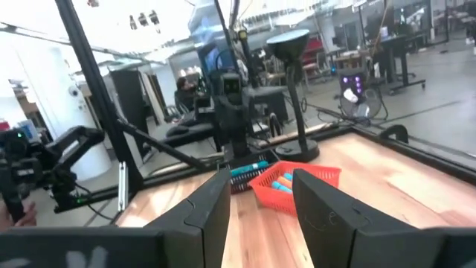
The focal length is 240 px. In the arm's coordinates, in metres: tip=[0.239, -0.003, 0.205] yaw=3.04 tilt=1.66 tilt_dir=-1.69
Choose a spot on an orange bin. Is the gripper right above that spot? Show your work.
Orange bin: at (275, 198)
Spot straight below the gripper: below the picture
Offset right in the picture: about 0.015 m
Offset up in the picture: about 0.311 m
Picture right, in the arm's axes = (cos(yaw), sin(yaw)) = (cos(3.04), sin(3.04)) = (-0.995, 0.101)
Picture up, in the arm's axes = (-sin(yaw), cos(yaw)) = (-0.101, -0.995)
Move = offset right * picture right + offset up * picture up = 0.015 * (-0.995, 0.101) + 0.311 * (-0.101, -0.995) = (-0.046, -0.308) m
Goal = tip + move = (0.239, -0.003) + (-0.046, -0.308) = (0.193, -0.311) m
Distance to move = sqrt((-0.046)^2 + (-0.308)^2) = 0.311 m
Lined up (within 0.02 m)? 0.311 >= 0.02, so no
